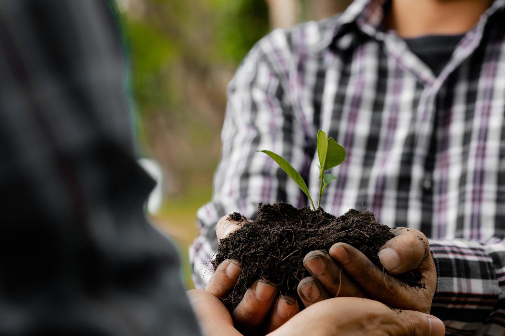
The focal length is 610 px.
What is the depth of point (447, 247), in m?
0.545
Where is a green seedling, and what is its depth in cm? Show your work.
Pixel: (325, 163)
Opposite edges: (289, 176), (345, 150)
Apparent size = sqrt((345 - 289)**2 + (176 - 150)**2) = 62 px
Physical size ~ 5.0 cm
Depth = focal length * physical size / apparent size = 610 * 5.0 / 62 = 49.2 cm
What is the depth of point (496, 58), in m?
0.716
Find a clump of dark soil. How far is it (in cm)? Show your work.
Pixel: (297, 240)
Opposite edges: (216, 255), (392, 234)
Apparent size = sqrt((392 - 216)**2 + (255 - 234)**2) = 177 px
Physical size ~ 13.4 cm
Depth = focal length * physical size / apparent size = 610 * 13.4 / 177 = 46.2 cm
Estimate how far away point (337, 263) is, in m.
0.427
